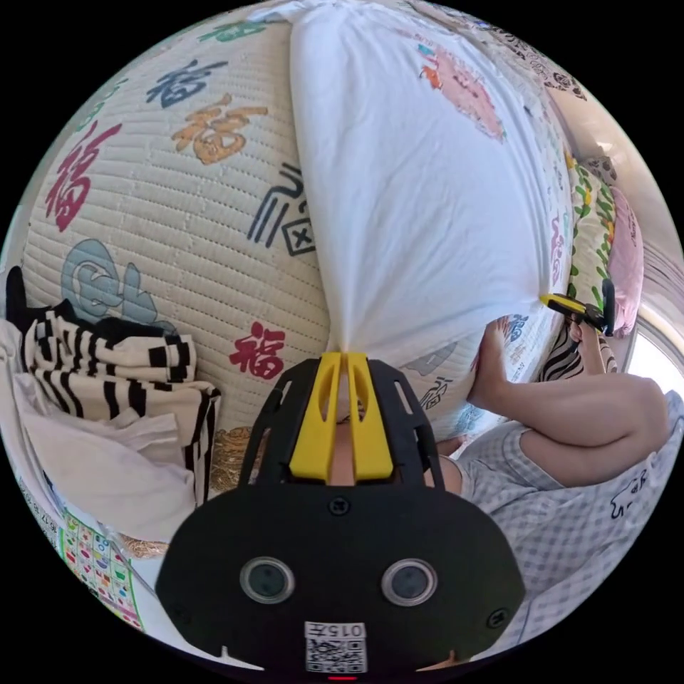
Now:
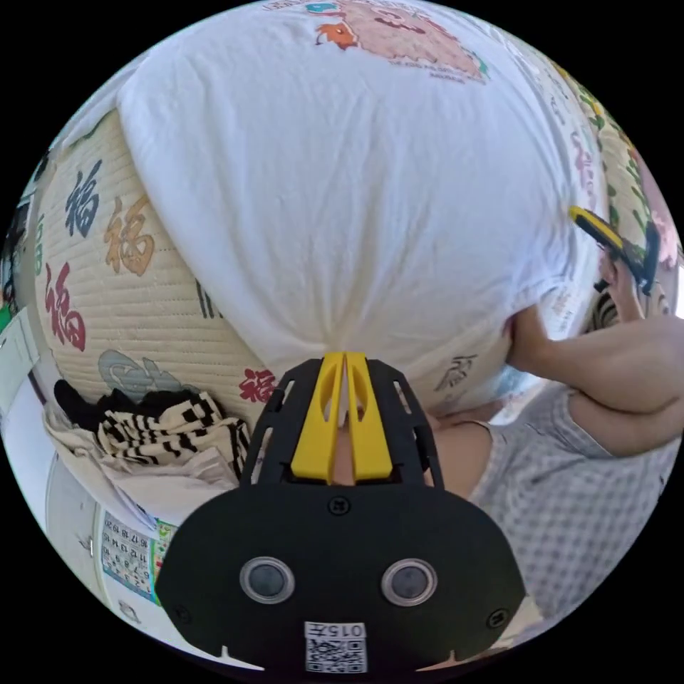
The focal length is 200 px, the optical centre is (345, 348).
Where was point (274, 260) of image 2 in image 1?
[345, 219]
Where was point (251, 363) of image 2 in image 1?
[266, 316]
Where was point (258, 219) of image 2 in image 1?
[349, 181]
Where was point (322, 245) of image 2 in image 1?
[383, 228]
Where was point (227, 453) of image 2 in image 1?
[186, 430]
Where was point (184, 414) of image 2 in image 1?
[151, 351]
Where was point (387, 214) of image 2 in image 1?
[430, 228]
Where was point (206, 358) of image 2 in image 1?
[214, 290]
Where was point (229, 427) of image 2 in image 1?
[201, 393]
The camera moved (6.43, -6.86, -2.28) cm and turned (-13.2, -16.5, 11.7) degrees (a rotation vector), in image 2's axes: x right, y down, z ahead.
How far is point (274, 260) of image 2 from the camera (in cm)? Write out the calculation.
In image 1: (345, 219)
Lens distortion: too large to triangulate
Depth by eye ≈ 13.3 cm
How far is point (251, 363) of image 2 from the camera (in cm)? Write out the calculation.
In image 1: (266, 316)
Lens distortion: too large to triangulate
Depth by eye ≈ 18.2 cm
